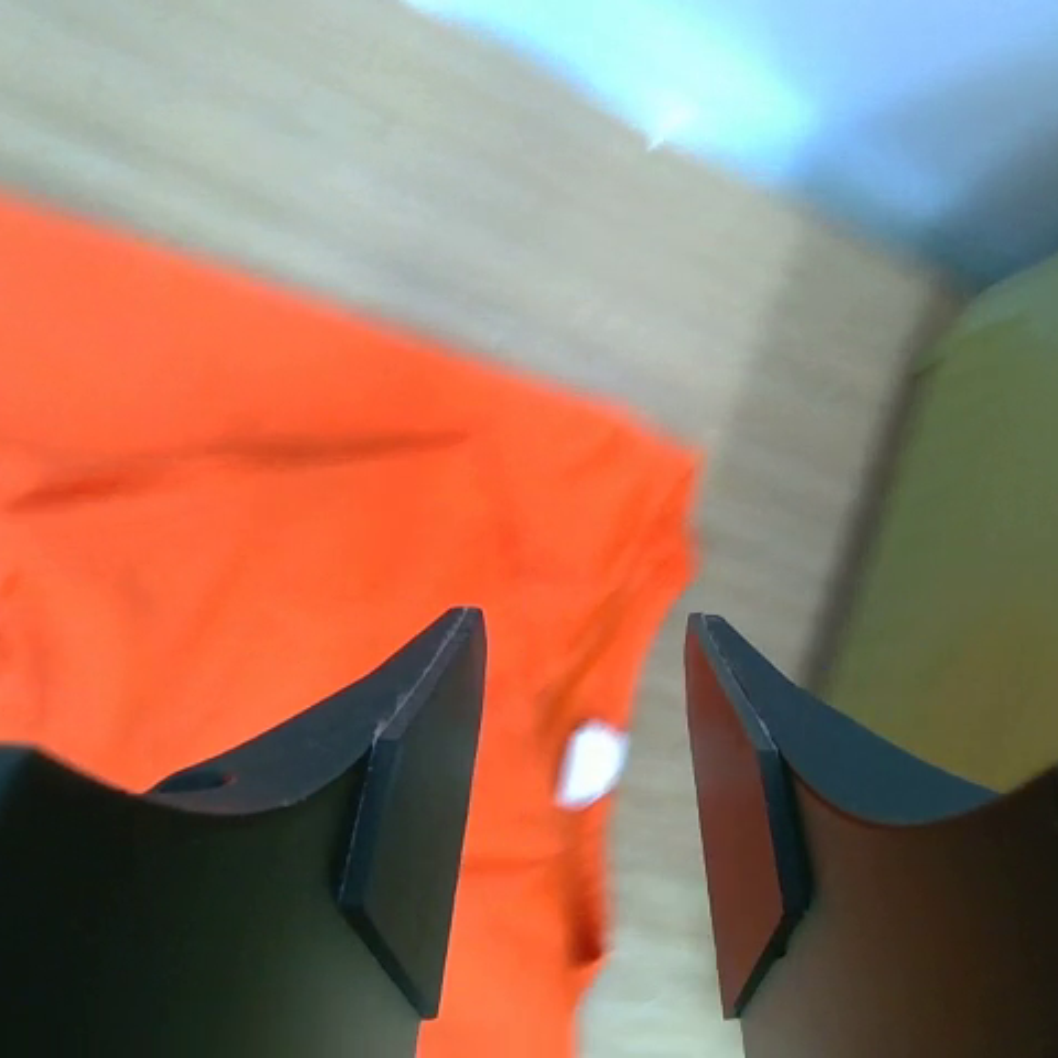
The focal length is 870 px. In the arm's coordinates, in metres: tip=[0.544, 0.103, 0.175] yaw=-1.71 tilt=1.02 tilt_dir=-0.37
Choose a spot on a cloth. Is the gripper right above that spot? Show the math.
Cloth: pixel (188, 490)
Where the gripper would land: (426, 625)
Gap right in the image ~ -0.075 m
Gap up in the image ~ 0.041 m
Image right, in the arm's axes = (cos(yaw), sin(yaw)) = (cos(-1.71), sin(-1.71)) = (-0.139, -0.990)
Image up, in the arm's axes = (-sin(yaw), cos(yaw)) = (0.990, -0.139)
Move = gap right * image right + gap up * image up = -0.075 * (-0.139, -0.990) + 0.041 * (0.990, -0.139) = (0.051, 0.069) m
Goal = tip + move = (0.544, 0.103) + (0.051, 0.069) = (0.595, 0.172) m
Distance to move = sqrt(0.051**2 + 0.069**2) = 0.086 m
Lined up (within 0.02 m)? 0.086 >= 0.02, so no
